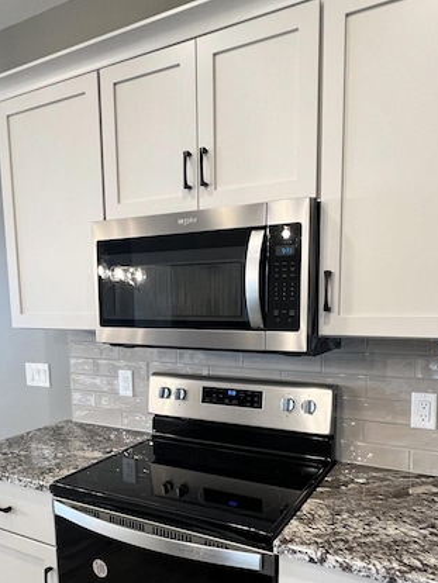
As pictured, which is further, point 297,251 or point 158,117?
point 158,117

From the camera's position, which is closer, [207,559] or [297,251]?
[207,559]

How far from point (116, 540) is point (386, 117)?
1323 millimetres

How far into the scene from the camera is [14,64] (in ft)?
7.80

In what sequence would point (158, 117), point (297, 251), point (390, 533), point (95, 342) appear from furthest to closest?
point (95, 342) > point (158, 117) > point (297, 251) > point (390, 533)

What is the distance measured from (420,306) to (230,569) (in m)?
0.81

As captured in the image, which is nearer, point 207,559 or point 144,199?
point 207,559

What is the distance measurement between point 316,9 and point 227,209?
0.53 metres

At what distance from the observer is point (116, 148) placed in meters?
1.69

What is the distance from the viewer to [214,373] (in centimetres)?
183

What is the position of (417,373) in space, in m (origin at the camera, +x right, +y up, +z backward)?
(0.60, -0.26, -1.49)

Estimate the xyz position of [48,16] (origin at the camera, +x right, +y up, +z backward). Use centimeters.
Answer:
(-74, 115, -228)

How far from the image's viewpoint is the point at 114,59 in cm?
170

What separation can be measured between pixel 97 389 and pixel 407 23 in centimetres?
168

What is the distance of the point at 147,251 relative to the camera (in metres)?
1.59

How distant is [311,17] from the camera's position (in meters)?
1.38

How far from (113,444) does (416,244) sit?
128cm

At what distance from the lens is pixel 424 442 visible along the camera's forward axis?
4.82 ft

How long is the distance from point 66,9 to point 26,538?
211 centimetres

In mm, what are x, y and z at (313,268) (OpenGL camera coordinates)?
(251, 48, -1353)

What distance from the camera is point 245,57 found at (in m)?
1.47

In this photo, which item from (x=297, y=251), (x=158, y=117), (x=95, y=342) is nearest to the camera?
(x=297, y=251)

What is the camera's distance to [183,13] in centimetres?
152
